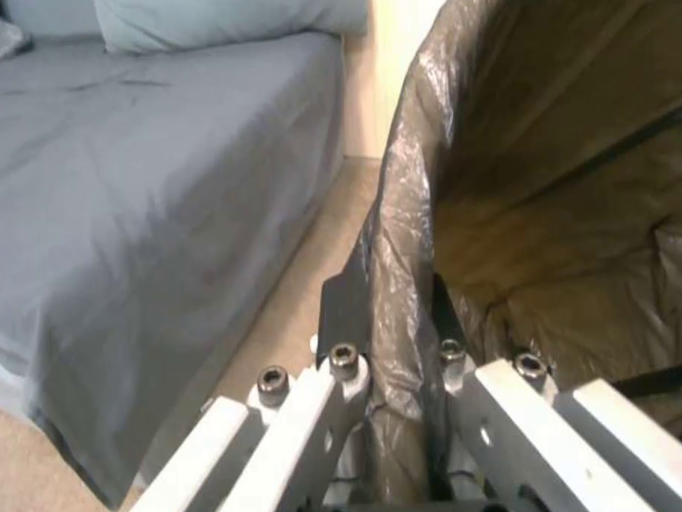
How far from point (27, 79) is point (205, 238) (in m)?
0.690

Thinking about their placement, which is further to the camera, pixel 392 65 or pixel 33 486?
pixel 392 65

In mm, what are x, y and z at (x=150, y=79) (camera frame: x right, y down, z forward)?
(-371, -258, 719)

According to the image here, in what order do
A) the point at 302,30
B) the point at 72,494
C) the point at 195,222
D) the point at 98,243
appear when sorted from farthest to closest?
1. the point at 302,30
2. the point at 72,494
3. the point at 195,222
4. the point at 98,243

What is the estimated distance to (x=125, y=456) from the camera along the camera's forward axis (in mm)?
400

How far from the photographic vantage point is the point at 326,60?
2.575 ft

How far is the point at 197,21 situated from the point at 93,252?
0.564m

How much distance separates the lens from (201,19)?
78.7cm

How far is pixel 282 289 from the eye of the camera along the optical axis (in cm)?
76.8

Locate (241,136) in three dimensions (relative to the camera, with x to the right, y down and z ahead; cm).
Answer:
(-14.6, -13.2, 54.7)

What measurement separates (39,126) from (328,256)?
54.4 cm

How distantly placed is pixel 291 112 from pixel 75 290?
0.409m

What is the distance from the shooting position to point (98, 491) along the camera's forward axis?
0.377 meters

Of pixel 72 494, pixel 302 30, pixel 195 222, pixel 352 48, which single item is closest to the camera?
pixel 195 222

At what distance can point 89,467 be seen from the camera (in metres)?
0.365

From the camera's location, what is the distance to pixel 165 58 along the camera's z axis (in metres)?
0.809

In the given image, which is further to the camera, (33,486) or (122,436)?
(33,486)

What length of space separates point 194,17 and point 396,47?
456 millimetres

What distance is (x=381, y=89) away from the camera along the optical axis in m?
0.946

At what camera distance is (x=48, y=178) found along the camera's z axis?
48.4 cm

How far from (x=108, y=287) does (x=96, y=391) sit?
7.6 centimetres

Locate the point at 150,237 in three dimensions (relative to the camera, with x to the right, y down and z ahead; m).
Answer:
(-0.211, -0.015, 0.412)

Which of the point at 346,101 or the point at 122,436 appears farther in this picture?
the point at 346,101
